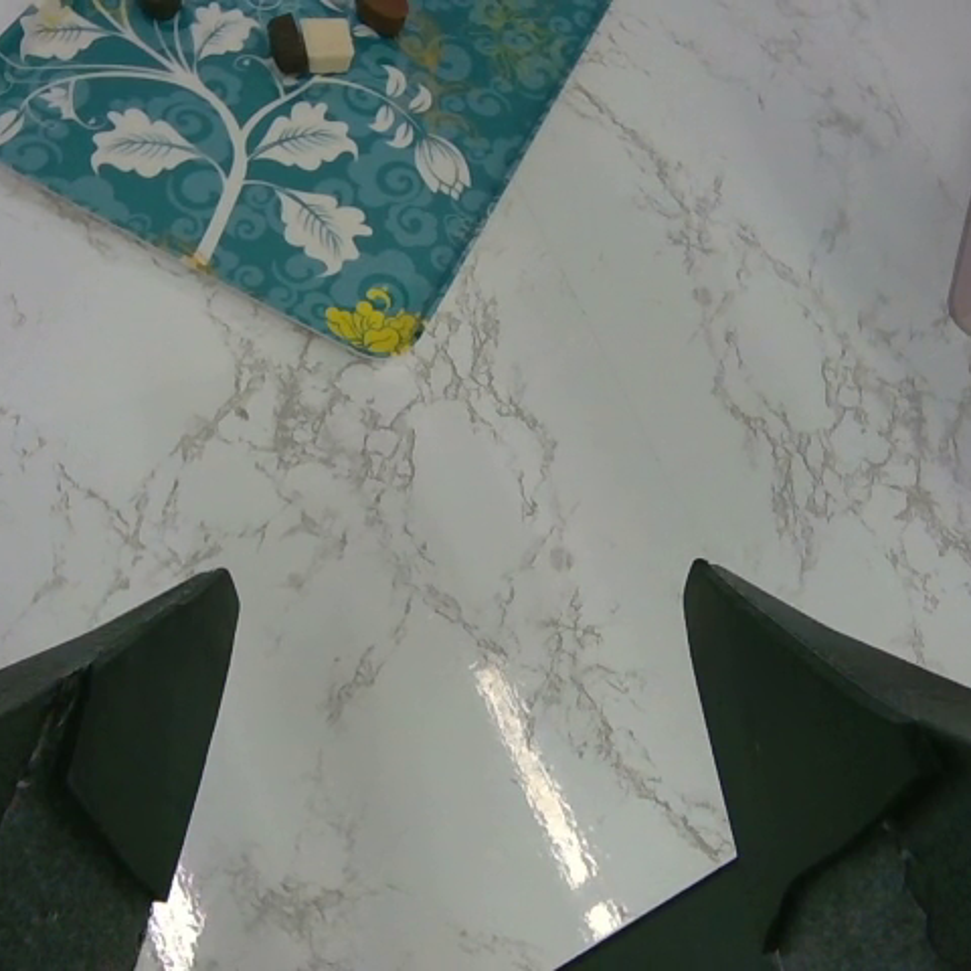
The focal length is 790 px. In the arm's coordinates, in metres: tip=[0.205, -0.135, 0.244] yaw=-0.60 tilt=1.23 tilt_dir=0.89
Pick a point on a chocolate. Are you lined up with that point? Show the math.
Chocolate: pixel (284, 31)
Going straight down, the gripper lands at: (351, 695)
Error right in the picture ≈ -0.055 m
Error up in the picture ≈ 0.356 m
Picture right, in the arm's axes = (cos(yaw), sin(yaw)) = (cos(-0.60), sin(-0.60)) = (0.825, -0.565)
Picture up, in the arm's axes = (-sin(yaw), cos(yaw)) = (0.565, 0.825)
Move = error right * picture right + error up * picture up = -0.055 * (0.825, -0.565) + 0.356 * (0.565, 0.825) = (0.156, 0.325) m
New position = tip + move = (0.205, -0.135) + (0.156, 0.325) = (0.361, 0.190) m
Distance to move = sqrt(0.156^2 + 0.325^2) = 0.361 m
Lined up (within 0.02 m)? 0.361 >= 0.02, so no
